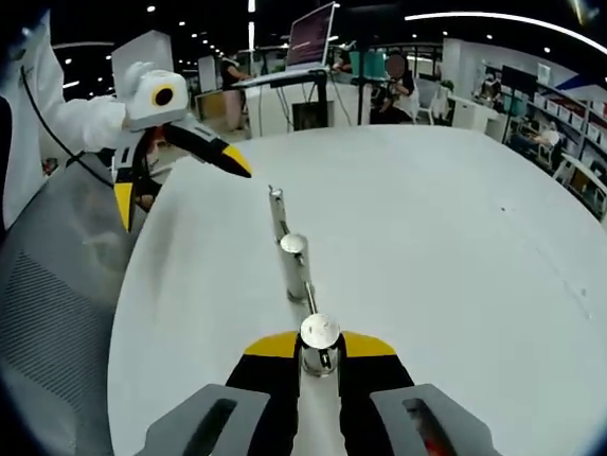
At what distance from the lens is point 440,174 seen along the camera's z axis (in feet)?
1.208

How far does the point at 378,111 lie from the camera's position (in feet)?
6.668

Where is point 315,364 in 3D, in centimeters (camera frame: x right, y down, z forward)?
(0.7, 8.6, 12.3)

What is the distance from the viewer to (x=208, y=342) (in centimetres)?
16.2

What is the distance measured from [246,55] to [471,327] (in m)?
5.712

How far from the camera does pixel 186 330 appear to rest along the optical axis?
169 millimetres

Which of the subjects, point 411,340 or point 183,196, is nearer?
point 411,340

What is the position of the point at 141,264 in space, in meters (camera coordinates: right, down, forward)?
(-0.214, 0.046, 0.236)

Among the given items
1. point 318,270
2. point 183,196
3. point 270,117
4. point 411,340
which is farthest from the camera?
point 270,117

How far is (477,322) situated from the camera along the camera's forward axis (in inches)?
5.83

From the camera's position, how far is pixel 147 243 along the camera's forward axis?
0.876 feet

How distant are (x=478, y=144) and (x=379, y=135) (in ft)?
1.279

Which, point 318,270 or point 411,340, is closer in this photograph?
point 411,340

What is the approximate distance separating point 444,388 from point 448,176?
37.9 centimetres

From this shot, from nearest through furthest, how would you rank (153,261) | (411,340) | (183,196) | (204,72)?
1. (411,340)
2. (153,261)
3. (183,196)
4. (204,72)

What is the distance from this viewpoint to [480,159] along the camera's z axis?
449mm

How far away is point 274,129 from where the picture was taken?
2032 mm

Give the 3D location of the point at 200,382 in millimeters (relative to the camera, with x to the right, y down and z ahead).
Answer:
(-83, 121, 133)

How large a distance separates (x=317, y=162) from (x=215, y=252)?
0.263 m

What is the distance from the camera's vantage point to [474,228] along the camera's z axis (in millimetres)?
246

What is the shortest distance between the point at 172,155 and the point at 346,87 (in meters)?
2.660

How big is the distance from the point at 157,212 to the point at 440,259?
1.390 feet

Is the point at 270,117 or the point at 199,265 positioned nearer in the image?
the point at 199,265
